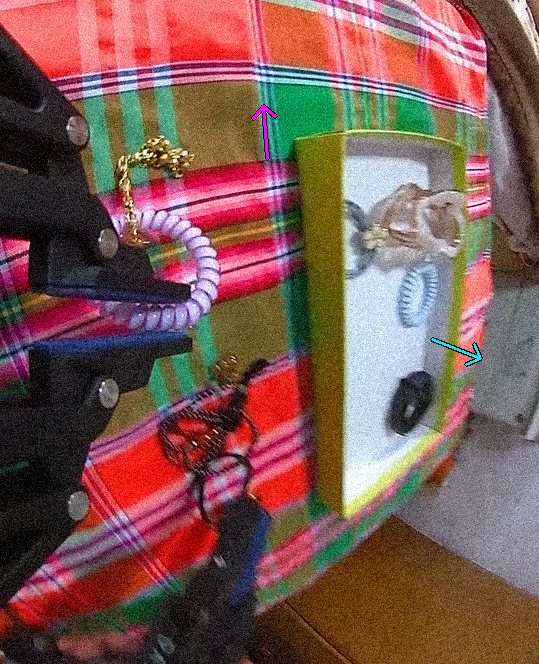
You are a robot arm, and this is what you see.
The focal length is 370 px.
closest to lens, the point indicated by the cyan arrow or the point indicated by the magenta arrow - The point indicated by the magenta arrow
